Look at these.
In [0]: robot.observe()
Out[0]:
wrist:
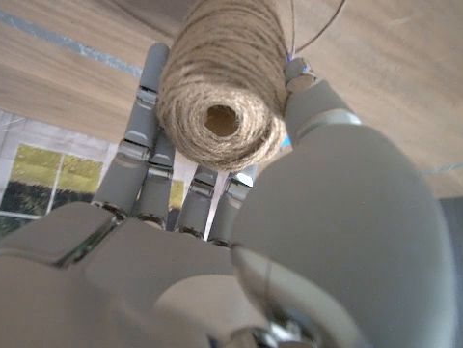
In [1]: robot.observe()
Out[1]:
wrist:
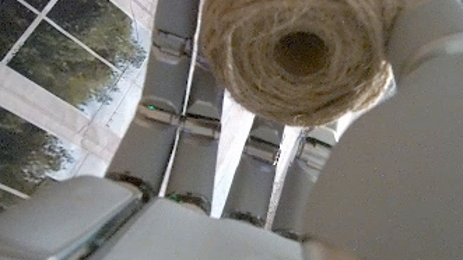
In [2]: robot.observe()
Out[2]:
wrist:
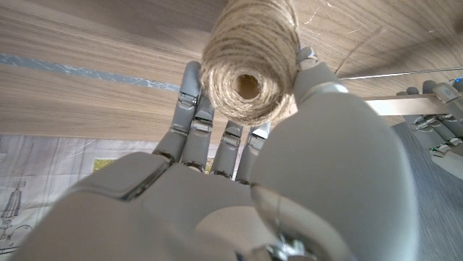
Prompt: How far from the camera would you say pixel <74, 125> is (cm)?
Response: 34.4 centimeters

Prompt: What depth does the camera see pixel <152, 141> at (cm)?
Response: 47.0 centimeters

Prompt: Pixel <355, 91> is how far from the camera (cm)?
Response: 36.3 centimeters

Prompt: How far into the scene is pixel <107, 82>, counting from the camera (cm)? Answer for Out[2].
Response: 24.9 centimeters

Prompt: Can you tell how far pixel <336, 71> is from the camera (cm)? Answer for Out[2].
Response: 28.8 centimeters

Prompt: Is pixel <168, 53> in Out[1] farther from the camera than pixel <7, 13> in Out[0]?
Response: no

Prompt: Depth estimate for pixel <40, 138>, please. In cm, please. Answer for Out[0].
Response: 39.2 centimeters

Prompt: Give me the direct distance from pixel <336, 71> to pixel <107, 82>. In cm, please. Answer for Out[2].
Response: 38.3 centimeters

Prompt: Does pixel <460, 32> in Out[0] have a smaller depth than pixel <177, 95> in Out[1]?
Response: no

